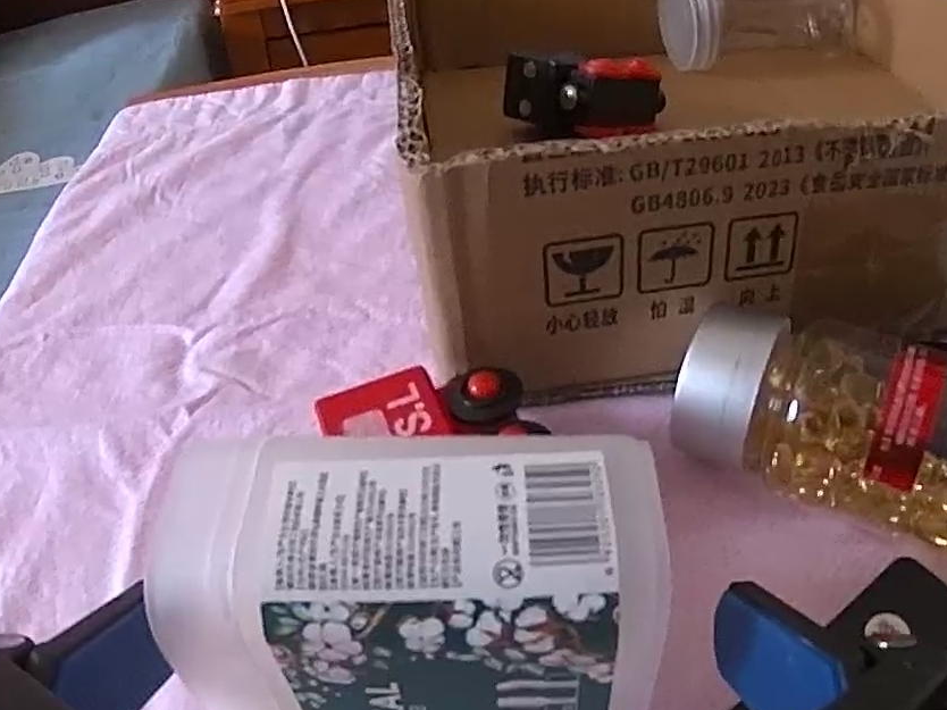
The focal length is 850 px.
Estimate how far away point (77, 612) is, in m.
0.191
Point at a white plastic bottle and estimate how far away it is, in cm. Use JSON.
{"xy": [419, 578], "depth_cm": 12.0}
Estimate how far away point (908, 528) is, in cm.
17.2
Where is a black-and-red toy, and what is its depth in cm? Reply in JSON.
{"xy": [585, 90], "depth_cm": 29.6}
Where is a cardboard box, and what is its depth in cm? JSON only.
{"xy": [778, 192], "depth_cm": 19.4}
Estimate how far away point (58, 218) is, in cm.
34.5
